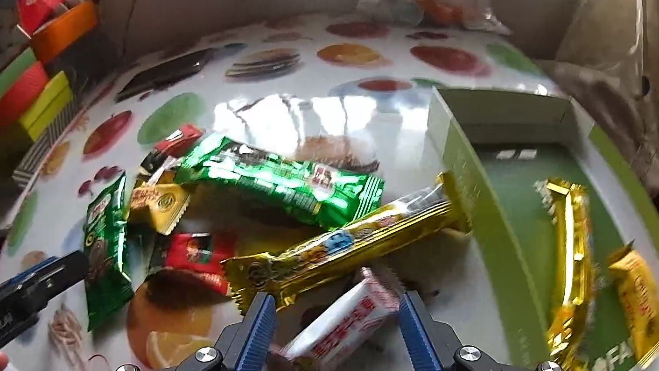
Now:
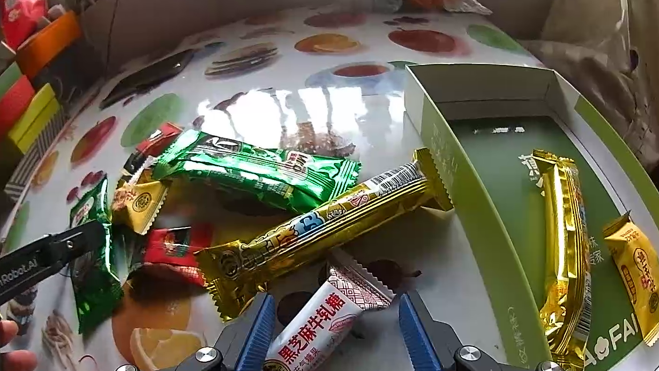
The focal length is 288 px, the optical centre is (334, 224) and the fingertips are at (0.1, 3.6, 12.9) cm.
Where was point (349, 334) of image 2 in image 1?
[371, 344]
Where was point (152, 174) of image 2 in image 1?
[174, 177]
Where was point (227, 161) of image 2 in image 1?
[253, 171]
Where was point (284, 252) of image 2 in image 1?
[314, 267]
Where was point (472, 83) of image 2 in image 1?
[495, 109]
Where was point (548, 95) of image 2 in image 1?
[563, 123]
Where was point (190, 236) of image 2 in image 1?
[213, 243]
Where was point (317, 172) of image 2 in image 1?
[343, 188]
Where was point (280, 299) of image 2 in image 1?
[304, 311]
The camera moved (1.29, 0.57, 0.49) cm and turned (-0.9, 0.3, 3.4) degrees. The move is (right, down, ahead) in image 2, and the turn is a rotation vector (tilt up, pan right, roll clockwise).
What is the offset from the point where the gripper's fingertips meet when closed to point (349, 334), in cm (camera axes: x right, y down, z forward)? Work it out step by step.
In image 1: (371, 344)
Lens distortion: too large to triangulate
Depth ≈ 12.1 cm
Right of the camera ≈ 0.7 cm
Down from the camera ≈ 4.9 cm
From the fingertips = (right, down, depth) − fingertips = (0.7, 4.9, 12.1) − (0.1, 3.6, 12.9) = (0.6, 1.3, -0.8) cm
Would the fingertips close on that exact spot? yes
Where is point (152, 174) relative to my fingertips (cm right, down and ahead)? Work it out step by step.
In image 1: (174, 177)
Lens distortion: too large to triangulate
Depth ≈ 16.1 cm
Right of the camera ≈ -12.1 cm
Down from the camera ≈ -3.3 cm
From the fingertips = (right, down, depth) − fingertips = (-12.1, -3.3, 16.1) − (0.1, 3.6, 12.9) = (-12.2, -6.9, 3.2) cm
Would the fingertips close on that exact spot? no
